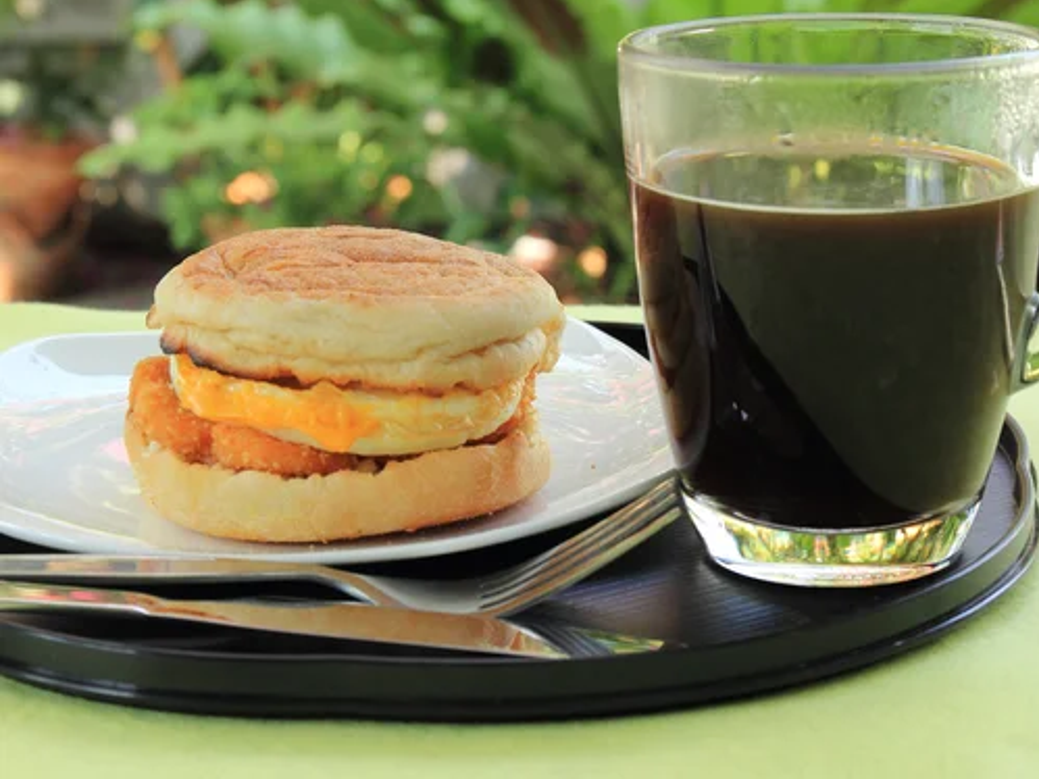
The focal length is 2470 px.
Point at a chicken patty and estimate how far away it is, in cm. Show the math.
Position in the image: (246, 440)
Opposite edges: (130, 415), (504, 436)
Size in the image = √((504 - 130)² + (436 - 415)²) = 375 px
Real size ≈ 8.3 cm
Depth = focal length · real size / size in the image = 2470 · 8.3 / 375 = 54.7 cm
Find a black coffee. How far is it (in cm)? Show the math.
Position in the image: (838, 325)
Opposite edges: (659, 371), (1033, 271)
Size in the image = √((1033 - 659)² + (371 - 271)²) = 387 px
Real size ≈ 8.1 cm
Depth = focal length · real size / size in the image = 2470 · 8.1 / 387 = 51.7 cm
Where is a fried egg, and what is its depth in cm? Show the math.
Position in the image: (344, 413)
Opposite edges: (178, 396), (507, 421)
Size in the image = √((507 - 178)² + (421 - 396)²) = 330 px
Real size ≈ 7.1 cm
Depth = focal length · real size / size in the image = 2470 · 7.1 / 330 = 53.1 cm
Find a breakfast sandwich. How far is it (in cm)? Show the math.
Position in the image: (342, 386)
Opposite edges: (130, 411), (559, 353)
Size in the image = √((559 - 130)² + (411 - 353)²) = 433 px
Real size ≈ 9.4 cm
Depth = focal length · real size / size in the image = 2470 · 9.4 / 433 = 53.6 cm
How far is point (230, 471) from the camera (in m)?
0.54
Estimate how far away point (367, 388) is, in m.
0.53
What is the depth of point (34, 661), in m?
0.47
